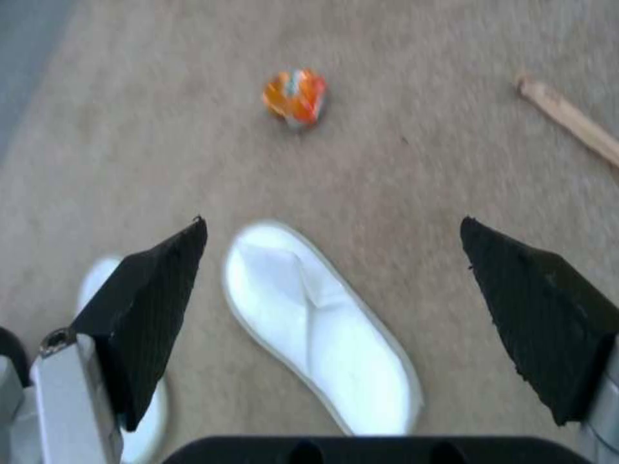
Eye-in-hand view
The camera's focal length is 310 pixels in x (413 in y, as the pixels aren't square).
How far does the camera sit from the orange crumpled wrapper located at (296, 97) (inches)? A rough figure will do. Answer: Estimated at 17 in.
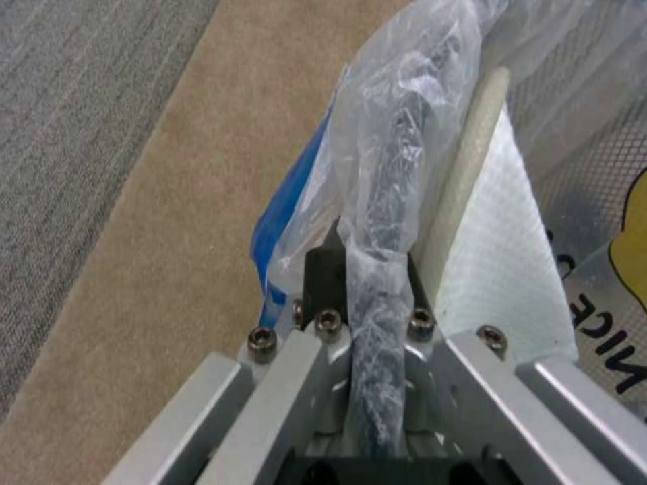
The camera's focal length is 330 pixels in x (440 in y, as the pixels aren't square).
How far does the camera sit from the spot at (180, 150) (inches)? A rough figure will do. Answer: Estimated at 20 in.
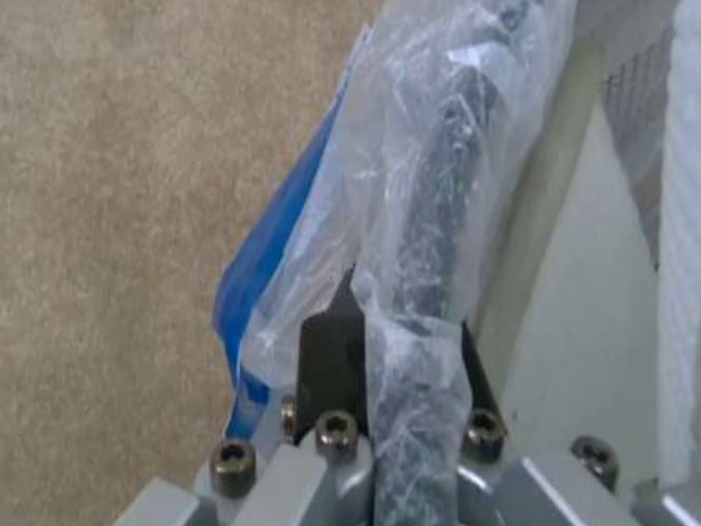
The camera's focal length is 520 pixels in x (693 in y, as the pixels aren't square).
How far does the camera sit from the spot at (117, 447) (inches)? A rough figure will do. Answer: Estimated at 14 in.
